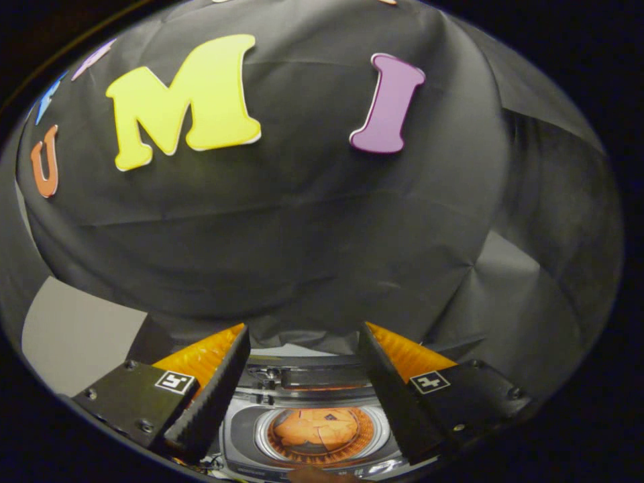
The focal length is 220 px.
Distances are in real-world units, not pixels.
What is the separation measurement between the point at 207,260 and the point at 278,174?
1.050 feet

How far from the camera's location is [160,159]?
0.30 meters

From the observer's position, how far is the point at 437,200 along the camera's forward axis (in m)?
0.45

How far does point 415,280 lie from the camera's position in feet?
1.97

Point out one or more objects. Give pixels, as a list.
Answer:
- orange garment (318,429)
- dark panel (302,376)
- small toy washing machine (240,433)

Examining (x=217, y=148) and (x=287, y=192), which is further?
(x=287, y=192)

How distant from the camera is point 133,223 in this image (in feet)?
1.22

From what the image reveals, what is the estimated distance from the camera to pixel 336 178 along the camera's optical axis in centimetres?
43.5

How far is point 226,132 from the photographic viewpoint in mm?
304

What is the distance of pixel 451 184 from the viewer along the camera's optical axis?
422mm

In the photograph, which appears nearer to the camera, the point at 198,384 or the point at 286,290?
the point at 198,384

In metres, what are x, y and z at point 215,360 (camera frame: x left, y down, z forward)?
(0.057, 0.075, 0.090)

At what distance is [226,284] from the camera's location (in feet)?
1.94

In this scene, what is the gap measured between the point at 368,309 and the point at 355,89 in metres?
0.73

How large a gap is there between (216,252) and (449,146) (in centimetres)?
62.3

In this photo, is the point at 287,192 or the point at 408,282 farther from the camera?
the point at 408,282

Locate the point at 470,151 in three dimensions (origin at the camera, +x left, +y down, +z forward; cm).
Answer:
(-34.5, -23.4, 36.2)

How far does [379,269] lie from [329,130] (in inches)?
17.49
